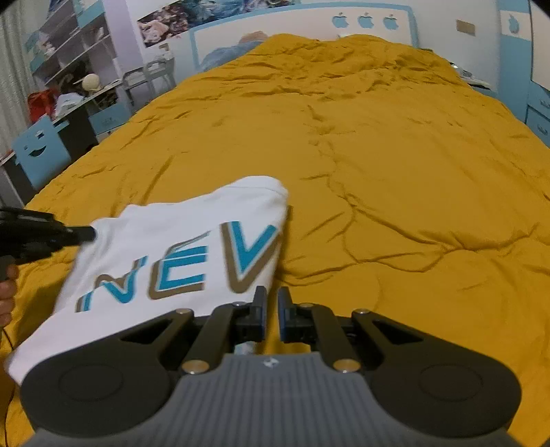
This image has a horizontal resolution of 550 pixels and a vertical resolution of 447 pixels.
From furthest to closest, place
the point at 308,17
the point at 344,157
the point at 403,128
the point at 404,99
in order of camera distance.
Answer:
the point at 308,17
the point at 404,99
the point at 403,128
the point at 344,157

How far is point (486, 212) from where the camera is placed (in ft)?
0.762

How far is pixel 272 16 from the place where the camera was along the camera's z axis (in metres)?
1.271

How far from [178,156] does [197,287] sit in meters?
0.400

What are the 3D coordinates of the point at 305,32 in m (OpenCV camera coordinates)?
(0.213, -1.310, 1.302)

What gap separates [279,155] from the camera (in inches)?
16.59

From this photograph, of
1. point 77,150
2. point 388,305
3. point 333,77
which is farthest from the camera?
point 77,150

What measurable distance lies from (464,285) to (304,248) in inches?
6.36

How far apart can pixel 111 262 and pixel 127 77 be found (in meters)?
1.788

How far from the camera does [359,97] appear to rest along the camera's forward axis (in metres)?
0.611

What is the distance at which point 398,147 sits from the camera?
0.373 m

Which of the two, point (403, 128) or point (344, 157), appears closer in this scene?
point (344, 157)

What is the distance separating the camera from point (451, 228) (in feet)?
0.752

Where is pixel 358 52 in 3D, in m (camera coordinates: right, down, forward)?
(0.411, -0.865, 0.968)

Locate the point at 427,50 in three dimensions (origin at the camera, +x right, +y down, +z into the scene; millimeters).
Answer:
(1065, -1250, 1191)

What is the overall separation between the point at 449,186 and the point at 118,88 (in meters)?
2.017

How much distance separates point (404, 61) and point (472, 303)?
121.6 cm

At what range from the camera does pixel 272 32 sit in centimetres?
134.3

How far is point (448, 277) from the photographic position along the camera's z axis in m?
0.191

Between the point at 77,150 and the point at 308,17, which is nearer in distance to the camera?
the point at 308,17

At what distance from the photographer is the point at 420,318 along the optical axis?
16.9 cm

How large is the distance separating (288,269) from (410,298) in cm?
11.4

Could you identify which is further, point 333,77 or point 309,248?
point 333,77
